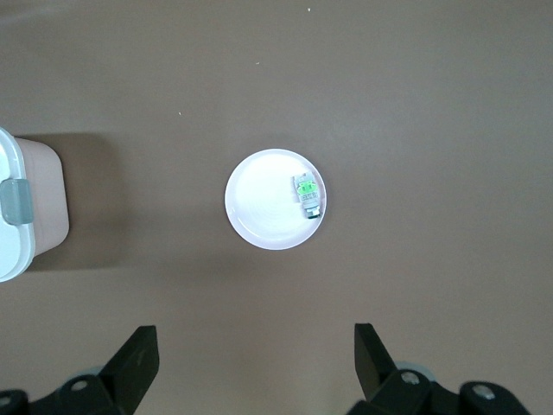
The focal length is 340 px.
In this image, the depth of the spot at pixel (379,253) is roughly 63.5 cm.
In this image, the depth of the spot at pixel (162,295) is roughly 64.7 cm.
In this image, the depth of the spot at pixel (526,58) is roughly 59.0 cm.
